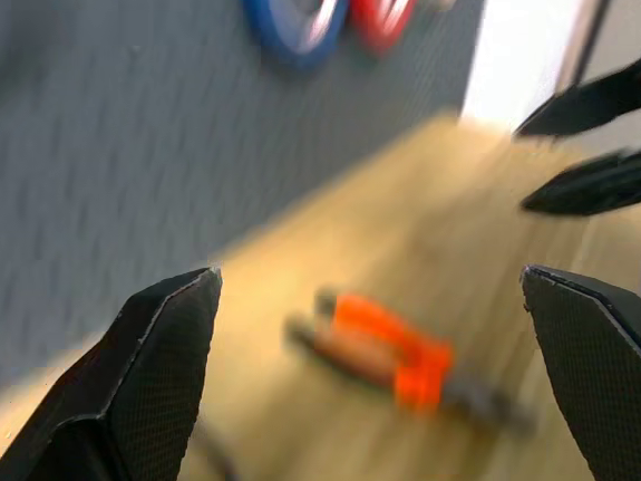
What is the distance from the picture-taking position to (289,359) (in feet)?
0.98

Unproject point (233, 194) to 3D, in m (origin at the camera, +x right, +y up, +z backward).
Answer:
(-0.074, 0.039, -0.382)

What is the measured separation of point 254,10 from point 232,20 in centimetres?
1.8

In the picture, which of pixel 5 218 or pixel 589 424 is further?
pixel 5 218

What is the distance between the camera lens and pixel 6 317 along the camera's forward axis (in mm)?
265

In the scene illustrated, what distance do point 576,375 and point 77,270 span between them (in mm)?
294

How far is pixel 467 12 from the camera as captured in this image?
0.64m

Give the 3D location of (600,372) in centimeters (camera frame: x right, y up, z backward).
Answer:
(4.7, -2.2, -7.3)

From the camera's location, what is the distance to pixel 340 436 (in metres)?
0.26

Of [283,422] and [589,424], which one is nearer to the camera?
[589,424]

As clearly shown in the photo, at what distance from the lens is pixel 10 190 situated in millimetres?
238

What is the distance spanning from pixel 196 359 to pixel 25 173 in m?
0.21

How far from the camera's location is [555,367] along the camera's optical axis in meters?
0.09

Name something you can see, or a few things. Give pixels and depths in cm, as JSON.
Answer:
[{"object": "pliers", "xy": [394, 363], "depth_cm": 29.0}]

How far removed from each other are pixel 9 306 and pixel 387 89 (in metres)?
0.44

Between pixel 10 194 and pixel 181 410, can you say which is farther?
pixel 10 194

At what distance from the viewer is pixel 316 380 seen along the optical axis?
0.940 feet

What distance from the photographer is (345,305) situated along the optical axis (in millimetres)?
336
